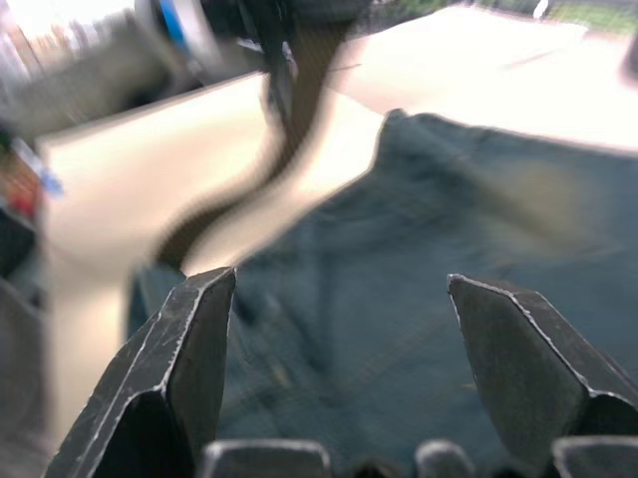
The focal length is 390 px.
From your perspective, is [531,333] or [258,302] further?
[258,302]

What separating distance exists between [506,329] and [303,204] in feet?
0.90

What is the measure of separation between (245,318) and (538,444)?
0.21 m

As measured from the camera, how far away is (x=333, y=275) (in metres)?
0.28

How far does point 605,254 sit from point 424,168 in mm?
149

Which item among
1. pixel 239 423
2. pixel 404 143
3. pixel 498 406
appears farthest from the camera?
pixel 404 143

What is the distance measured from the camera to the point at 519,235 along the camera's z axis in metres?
0.27

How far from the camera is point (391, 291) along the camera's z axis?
0.847 feet

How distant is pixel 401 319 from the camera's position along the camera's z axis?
240mm

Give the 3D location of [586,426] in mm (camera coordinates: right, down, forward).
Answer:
(42, 30, 60)

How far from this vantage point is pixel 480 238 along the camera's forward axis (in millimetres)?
274

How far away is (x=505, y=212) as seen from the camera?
0.29m

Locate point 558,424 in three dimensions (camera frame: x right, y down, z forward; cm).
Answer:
(4.0, 3.1, 6.3)

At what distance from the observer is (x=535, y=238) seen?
0.868ft

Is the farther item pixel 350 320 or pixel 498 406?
pixel 350 320

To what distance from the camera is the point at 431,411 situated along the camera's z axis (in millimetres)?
196

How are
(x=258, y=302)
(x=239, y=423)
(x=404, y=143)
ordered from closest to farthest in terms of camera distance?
(x=239, y=423), (x=258, y=302), (x=404, y=143)

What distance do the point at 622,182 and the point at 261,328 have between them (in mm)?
287

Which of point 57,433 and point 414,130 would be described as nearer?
point 57,433

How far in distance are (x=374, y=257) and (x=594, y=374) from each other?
224 millimetres

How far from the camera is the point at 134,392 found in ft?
0.19

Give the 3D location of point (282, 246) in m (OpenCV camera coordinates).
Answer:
(-0.028, 0.008, 0.304)

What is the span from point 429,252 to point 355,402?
0.12 m
